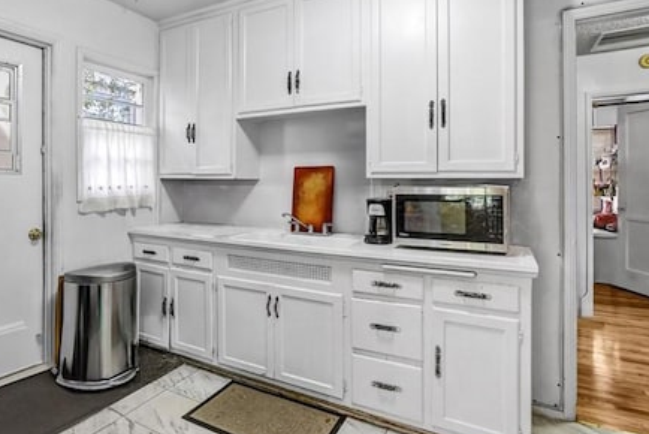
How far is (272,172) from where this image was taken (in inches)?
128

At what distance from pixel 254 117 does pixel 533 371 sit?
232 cm

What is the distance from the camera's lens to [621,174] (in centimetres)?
545

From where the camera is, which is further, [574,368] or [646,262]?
[646,262]

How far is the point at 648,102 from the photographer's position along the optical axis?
492 cm

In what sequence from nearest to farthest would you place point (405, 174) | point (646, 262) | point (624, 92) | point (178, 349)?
1. point (405, 174)
2. point (178, 349)
3. point (624, 92)
4. point (646, 262)

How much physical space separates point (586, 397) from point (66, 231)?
3441 mm

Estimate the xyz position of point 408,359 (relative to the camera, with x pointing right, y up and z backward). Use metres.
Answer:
(0.41, -0.71, -2.23)

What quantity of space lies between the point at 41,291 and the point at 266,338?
5.11 feet

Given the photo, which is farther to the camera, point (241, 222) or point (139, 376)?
point (241, 222)

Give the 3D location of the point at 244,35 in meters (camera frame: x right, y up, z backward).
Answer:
(-0.58, 1.30, -2.90)

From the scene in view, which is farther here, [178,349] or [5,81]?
[178,349]

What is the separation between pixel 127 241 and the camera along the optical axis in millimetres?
3170

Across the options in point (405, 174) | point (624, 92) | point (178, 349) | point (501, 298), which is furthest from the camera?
point (624, 92)

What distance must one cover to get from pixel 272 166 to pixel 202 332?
1.31 m

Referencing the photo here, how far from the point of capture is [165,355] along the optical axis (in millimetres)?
2993

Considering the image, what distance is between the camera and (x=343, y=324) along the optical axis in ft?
7.81

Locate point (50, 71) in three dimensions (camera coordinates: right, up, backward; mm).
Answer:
(-1817, 964, -2568)

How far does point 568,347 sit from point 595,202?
415 centimetres

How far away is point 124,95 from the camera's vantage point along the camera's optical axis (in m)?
3.15

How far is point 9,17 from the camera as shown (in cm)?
232

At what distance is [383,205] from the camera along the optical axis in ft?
8.35

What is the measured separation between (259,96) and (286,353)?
1.70 meters
